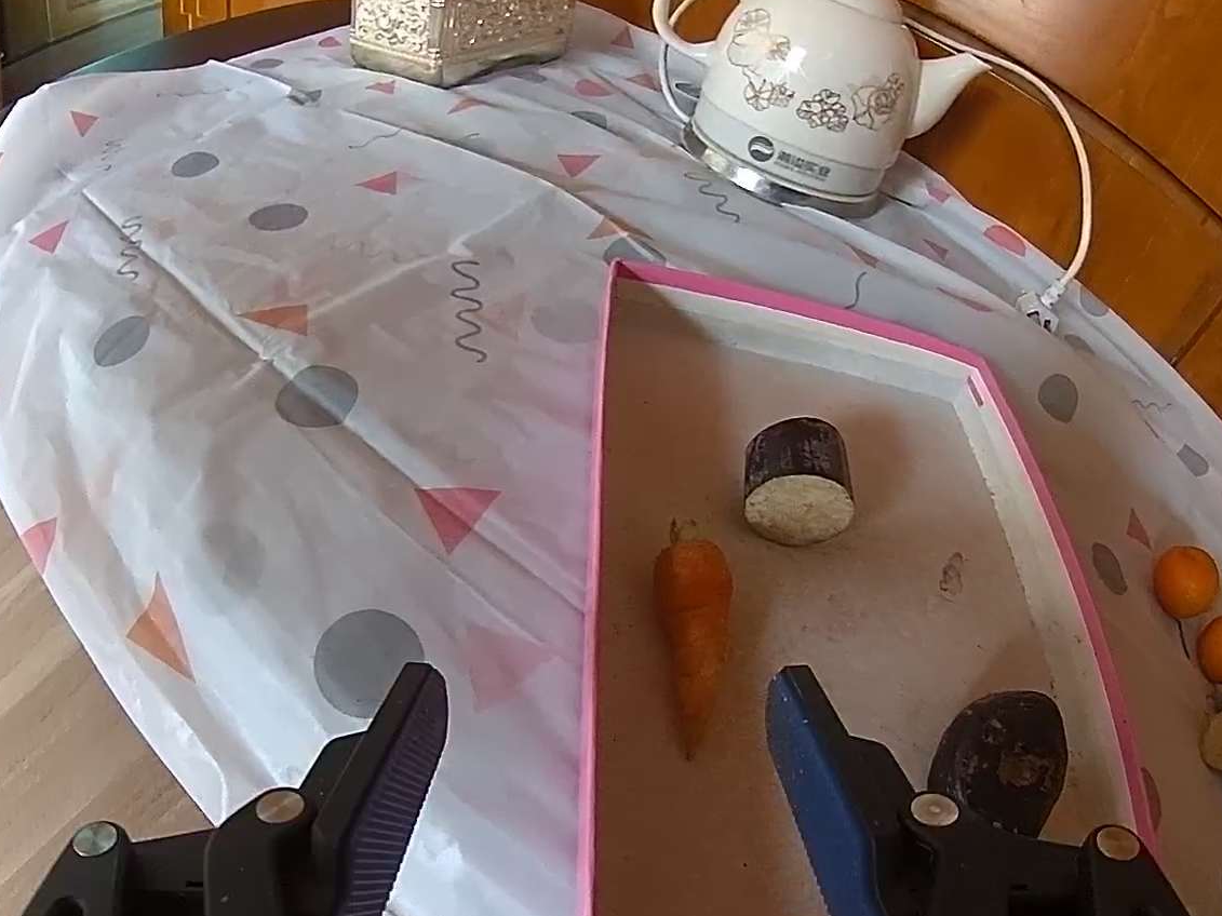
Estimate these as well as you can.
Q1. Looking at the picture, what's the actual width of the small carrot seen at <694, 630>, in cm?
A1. Looks like 1.8 cm.

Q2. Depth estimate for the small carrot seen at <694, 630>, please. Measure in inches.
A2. It's 7.0 in away.

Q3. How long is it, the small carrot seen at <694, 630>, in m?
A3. That's around 0.055 m.

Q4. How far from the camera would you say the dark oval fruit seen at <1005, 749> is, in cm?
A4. About 15.8 cm.

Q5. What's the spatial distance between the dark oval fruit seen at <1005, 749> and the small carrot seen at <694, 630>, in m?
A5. Somewhere around 0.101 m.

